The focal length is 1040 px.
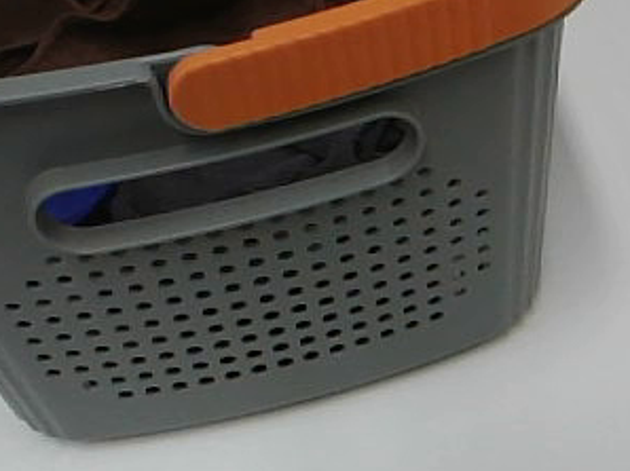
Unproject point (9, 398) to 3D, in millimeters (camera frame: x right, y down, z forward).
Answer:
(-117, 63, 412)

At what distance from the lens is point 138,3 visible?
0.460 metres

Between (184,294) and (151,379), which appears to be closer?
(184,294)

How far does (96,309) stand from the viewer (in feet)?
1.183

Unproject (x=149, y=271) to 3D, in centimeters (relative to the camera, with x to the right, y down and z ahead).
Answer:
(-5.5, 1.2, 35.0)

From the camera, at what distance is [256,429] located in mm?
429

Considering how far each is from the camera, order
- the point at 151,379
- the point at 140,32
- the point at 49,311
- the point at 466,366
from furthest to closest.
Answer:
1. the point at 140,32
2. the point at 466,366
3. the point at 151,379
4. the point at 49,311

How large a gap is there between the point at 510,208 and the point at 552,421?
95 mm

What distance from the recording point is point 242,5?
496 mm

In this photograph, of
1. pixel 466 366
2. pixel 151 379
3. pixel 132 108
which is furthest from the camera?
pixel 466 366

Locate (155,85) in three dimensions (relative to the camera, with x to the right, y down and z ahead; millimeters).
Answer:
(-42, -40, 283)

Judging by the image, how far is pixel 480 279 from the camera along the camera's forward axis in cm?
39.8

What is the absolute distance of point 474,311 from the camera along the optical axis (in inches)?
16.23

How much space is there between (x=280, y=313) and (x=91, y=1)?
24.8 centimetres

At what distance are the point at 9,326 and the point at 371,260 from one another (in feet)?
0.412

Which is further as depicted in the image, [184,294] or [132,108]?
[184,294]

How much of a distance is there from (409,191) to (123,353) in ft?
0.396

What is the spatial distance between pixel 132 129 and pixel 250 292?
0.289 feet

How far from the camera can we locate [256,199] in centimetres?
33.3

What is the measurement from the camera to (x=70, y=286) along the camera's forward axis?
35.1cm

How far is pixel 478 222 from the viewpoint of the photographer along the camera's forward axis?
0.373 meters

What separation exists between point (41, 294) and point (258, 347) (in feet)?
0.269
